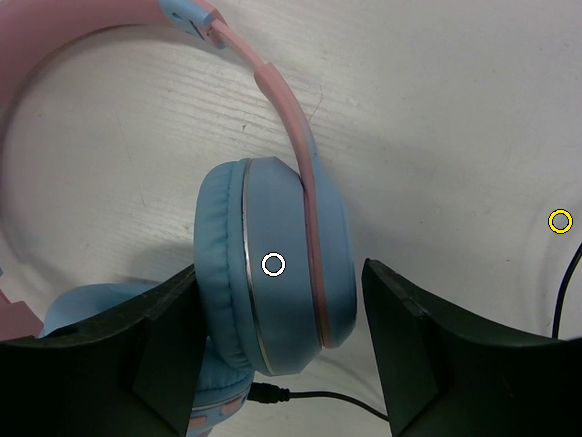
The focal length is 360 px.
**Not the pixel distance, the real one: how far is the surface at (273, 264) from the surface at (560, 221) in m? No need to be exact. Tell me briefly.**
approx 0.16 meters

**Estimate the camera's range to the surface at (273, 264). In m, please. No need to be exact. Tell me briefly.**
0.11 meters, roughly.

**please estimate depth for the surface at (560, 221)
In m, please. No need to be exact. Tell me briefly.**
Maybe 0.18 meters.

